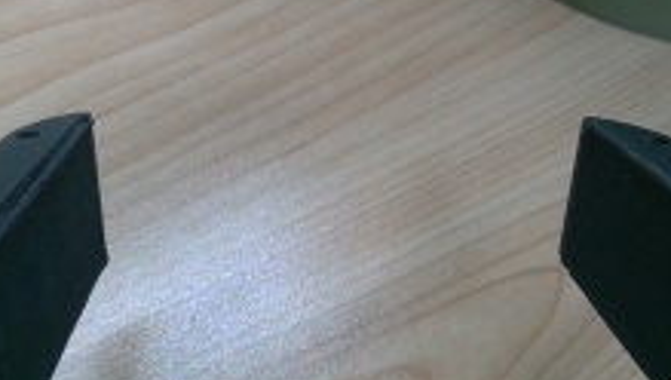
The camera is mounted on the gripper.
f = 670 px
**Question:** the point at (176, 29) vs the point at (160, 203), which is further away
Reply in plain English.
**Answer:** Between the point at (176, 29) and the point at (160, 203), the greater distance from the camera belongs to the point at (176, 29).

**Question:** How far off is the point at (87, 326) from whoever took this picture? No need to be exact. Reply in plain English.
**Answer:** The distance between the lens and the point at (87, 326) is 123 mm.

**Question:** Depth reading at the point at (424, 136)? No need to be exact. Reply in plain English.
**Answer:** The z-distance from the camera to the point at (424, 136) is 160 mm.

**Question:** how far away is the point at (363, 87) from the camera in this shot
No need to be exact. Reply in plain English.
**Answer:** The depth of the point at (363, 87) is 164 mm.

**Question:** Along the viewing direction, how far away is the point at (307, 154)? No need to be exact. Reply in plain English.
**Answer:** The point at (307, 154) is at a depth of 151 mm.

**Question:** what is distance of the point at (482, 212) to the camera
No need to be exact. Reply in plain English.
**Answer:** In camera coordinates, the point at (482, 212) has a depth of 151 mm.

**Question:** what's the real distance the point at (176, 29) to the point at (363, 87)
No need to be exact. Reply in plain English.
**Answer:** In the real scene, the point at (176, 29) and the point at (363, 87) are separated by 49 mm, point to point.

